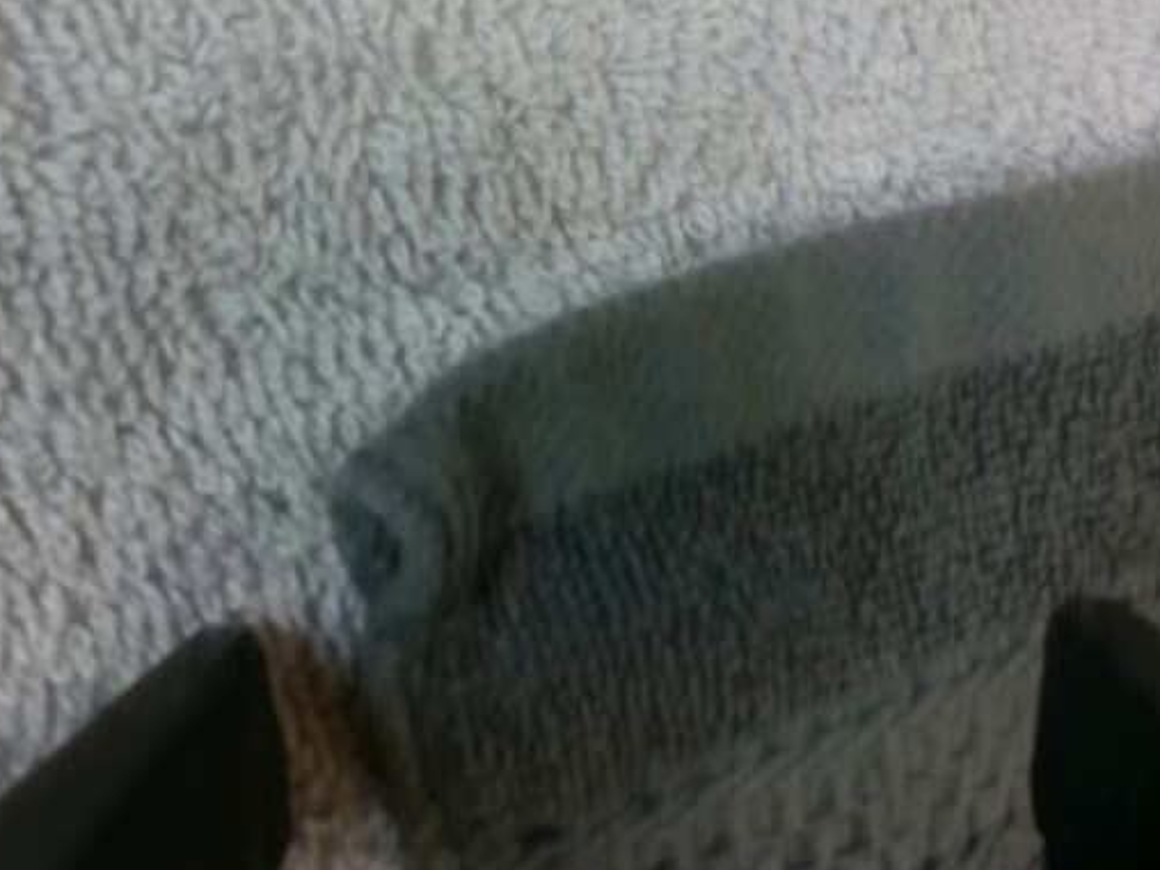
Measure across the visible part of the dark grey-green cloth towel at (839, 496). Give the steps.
True size ≈ 4.3 cm
Endpoints: (774, 253), (899, 717)
Size in pixels = √((899 - 774)² + (717 - 253)²) = 481 px
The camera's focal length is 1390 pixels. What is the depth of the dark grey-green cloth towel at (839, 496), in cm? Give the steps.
Distance from the camera = focal length · true size / size in pixels = 1390 · 4.3 / 481 = 12.4 cm
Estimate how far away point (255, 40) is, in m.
0.111
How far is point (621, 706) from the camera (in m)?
0.112
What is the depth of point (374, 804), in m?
0.108
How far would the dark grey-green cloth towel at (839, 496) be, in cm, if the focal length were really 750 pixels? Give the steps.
Distance from the camera = focal length · true size / size in pixels = 750 · 4.3 / 481 = 6.7 cm
